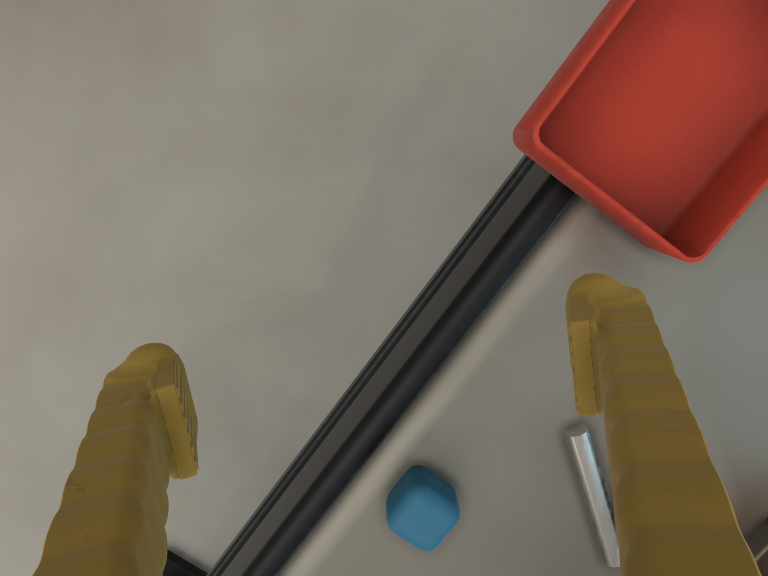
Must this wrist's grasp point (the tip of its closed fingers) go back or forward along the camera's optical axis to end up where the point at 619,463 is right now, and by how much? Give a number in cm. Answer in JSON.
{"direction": "back", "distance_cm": 11.4}

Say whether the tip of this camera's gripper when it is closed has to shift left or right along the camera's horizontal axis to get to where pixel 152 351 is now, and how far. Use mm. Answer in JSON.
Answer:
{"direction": "left", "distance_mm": 79}

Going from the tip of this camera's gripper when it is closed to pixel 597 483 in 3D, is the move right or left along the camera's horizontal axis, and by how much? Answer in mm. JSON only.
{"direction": "right", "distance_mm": 144}

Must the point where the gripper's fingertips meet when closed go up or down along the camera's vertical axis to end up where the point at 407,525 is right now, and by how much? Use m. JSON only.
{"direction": "down", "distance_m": 0.123}

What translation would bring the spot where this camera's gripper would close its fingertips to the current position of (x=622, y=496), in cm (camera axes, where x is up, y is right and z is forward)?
(-1.0, 4.4, -12.6)

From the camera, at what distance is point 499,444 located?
416 millimetres

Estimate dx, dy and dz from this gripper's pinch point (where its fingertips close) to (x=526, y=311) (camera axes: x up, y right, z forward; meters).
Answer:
(0.011, 0.095, 0.163)

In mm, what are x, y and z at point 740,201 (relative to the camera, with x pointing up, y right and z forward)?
(47, 194, 331)

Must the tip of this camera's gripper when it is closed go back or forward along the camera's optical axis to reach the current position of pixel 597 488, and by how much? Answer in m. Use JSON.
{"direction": "forward", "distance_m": 0.175}

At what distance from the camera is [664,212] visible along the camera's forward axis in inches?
14.92

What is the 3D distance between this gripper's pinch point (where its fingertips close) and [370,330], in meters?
1.053

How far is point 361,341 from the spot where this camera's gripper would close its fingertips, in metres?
1.060

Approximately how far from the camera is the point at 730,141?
37.0 cm

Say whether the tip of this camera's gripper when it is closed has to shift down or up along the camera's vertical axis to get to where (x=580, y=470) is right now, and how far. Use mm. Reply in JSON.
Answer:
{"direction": "down", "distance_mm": 95}

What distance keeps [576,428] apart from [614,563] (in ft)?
0.333

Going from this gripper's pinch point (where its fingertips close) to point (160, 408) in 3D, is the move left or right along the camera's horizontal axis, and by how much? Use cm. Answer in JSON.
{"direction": "left", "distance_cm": 6.8}

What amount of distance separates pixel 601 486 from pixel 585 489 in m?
0.011

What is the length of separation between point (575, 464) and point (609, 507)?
3.9 centimetres

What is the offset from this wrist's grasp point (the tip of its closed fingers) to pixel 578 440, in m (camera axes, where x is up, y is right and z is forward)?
(-0.073, 0.129, 0.167)

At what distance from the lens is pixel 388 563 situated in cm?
43.6
